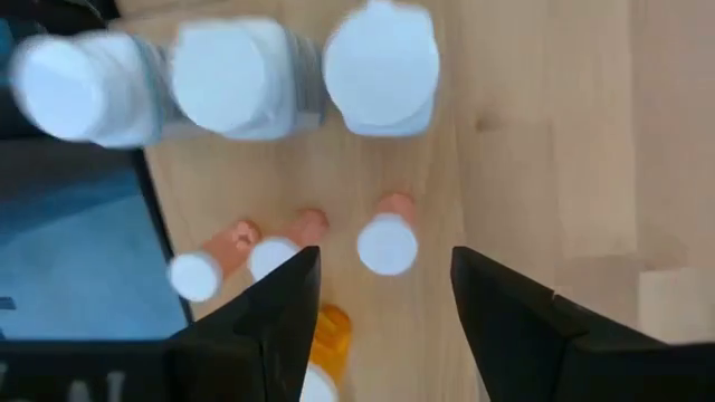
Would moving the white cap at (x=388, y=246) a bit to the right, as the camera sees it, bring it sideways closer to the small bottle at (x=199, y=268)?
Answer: no
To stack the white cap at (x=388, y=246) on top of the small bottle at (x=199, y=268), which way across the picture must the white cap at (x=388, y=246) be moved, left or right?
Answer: left
